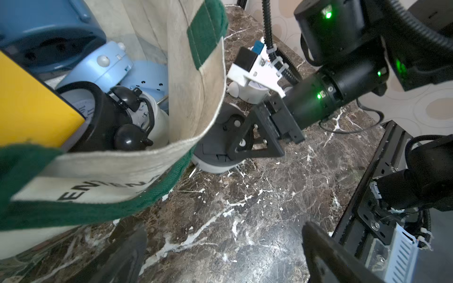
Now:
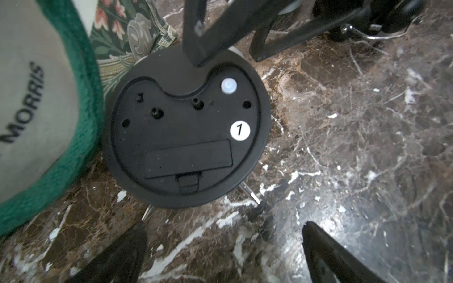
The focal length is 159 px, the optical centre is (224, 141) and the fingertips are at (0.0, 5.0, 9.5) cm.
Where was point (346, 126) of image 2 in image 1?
[283, 168]
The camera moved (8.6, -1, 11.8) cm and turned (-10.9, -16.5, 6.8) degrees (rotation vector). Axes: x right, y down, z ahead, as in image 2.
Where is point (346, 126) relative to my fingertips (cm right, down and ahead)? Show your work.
In image 1: (283, 168)
Lens distortion: small
Without the rotation = (283, 168) rotated by (10.9, 16.5, -6.8) degrees = (344, 128)
Parallax in x = 344 - 346 = -2 px, too small to triangulate
Depth ≈ 15.5 cm
Right of the camera = (x - centre x) × depth / focal length = (346 - 224) × 15.5 / 159 = 11.9 cm
Down from the camera = (y - centre y) × depth / focal length = (126 - 141) × 15.5 / 159 = -1.5 cm
Offset = (right, down, depth) - fingertips = (11.9, -1.5, 15.5) - (0.0, 5.0, 9.5) = (11.9, -6.5, 6.0) cm
Between the fingers? no
